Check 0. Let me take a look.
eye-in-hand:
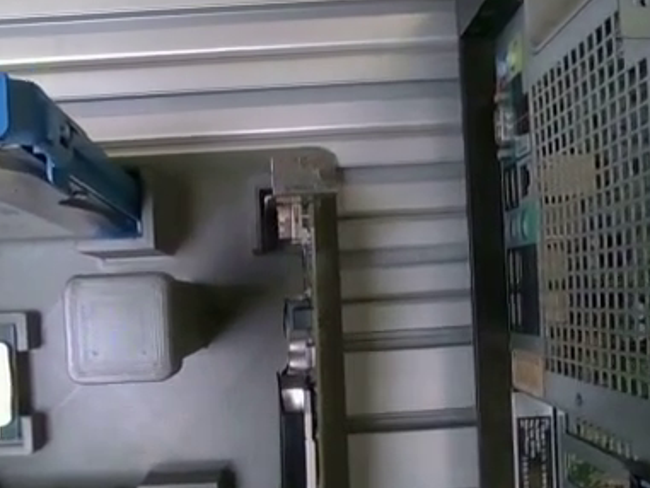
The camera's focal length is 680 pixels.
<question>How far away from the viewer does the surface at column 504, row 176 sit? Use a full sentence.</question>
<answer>The depth of the surface at column 504, row 176 is 30.0 centimetres.</answer>
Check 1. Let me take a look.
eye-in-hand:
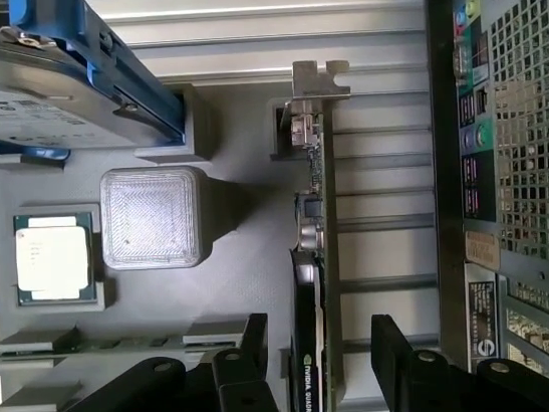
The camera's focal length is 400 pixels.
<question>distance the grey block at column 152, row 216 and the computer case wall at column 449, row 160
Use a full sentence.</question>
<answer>The vector from the grey block at column 152, row 216 to the computer case wall at column 449, row 160 has a length of 18.2 centimetres.</answer>
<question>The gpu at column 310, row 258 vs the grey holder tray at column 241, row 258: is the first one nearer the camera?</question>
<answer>Yes.</answer>
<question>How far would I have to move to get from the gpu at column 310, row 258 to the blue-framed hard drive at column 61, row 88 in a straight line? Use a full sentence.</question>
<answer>The distance of the gpu at column 310, row 258 from the blue-framed hard drive at column 61, row 88 is about 11.7 centimetres.</answer>
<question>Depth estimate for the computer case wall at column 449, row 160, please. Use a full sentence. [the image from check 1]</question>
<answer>Along the camera's viewing axis, the computer case wall at column 449, row 160 is 22.8 centimetres out.</answer>
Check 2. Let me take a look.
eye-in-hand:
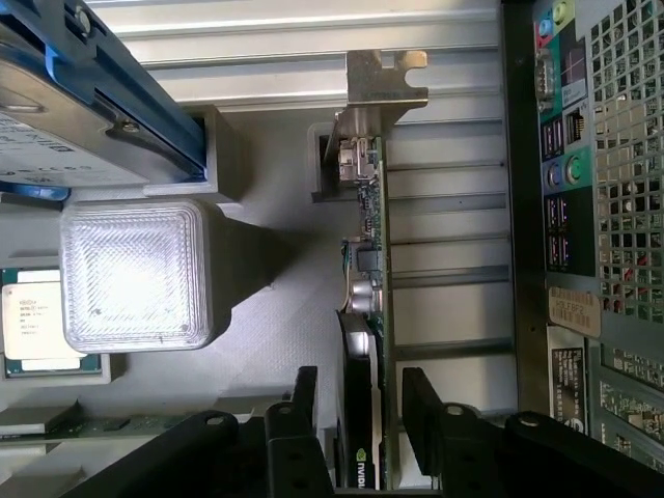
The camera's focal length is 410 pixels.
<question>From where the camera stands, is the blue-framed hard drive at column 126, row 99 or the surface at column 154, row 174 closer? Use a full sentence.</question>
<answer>In the depth comparison of the blue-framed hard drive at column 126, row 99 and the surface at column 154, row 174, the closer one is the blue-framed hard drive at column 126, row 99.</answer>
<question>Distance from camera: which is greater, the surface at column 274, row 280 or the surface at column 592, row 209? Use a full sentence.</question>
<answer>Ranking the surface at column 274, row 280 and the surface at column 592, row 209 by depth, the farther comes out as the surface at column 274, row 280.</answer>
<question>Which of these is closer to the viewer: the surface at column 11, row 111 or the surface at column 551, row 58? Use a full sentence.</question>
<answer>From the camera's viewpoint, the closer of the surface at column 11, row 111 and the surface at column 551, row 58 is the surface at column 11, row 111.</answer>
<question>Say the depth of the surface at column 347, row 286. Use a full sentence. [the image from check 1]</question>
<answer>The camera depth at the surface at column 347, row 286 is 25.4 centimetres.</answer>
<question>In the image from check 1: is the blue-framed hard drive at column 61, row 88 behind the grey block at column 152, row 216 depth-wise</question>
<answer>Yes.</answer>
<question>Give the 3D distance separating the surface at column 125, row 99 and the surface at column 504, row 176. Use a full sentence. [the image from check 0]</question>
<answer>Going straight from the surface at column 125, row 99 to the surface at column 504, row 176 covers 17.9 centimetres.</answer>
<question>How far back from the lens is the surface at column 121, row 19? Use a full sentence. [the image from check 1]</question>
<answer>Relative to the camera, the surface at column 121, row 19 sits at a depth of 25.6 centimetres.</answer>
